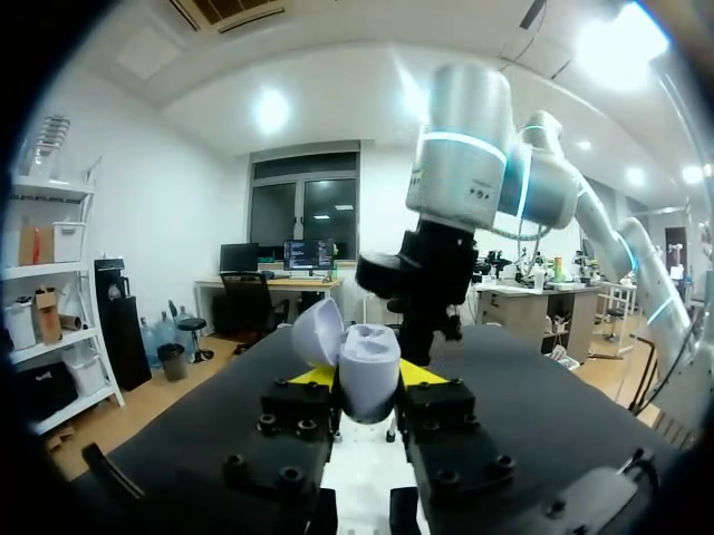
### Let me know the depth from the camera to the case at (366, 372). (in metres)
0.09 meters

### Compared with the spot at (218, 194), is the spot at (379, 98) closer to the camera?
yep

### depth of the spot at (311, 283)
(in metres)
2.11 meters

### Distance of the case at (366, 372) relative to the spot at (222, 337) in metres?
2.99 meters

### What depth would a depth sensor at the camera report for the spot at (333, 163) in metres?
2.91 meters

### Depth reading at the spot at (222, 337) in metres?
2.39 meters

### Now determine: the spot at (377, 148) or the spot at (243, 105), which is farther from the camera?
the spot at (377, 148)

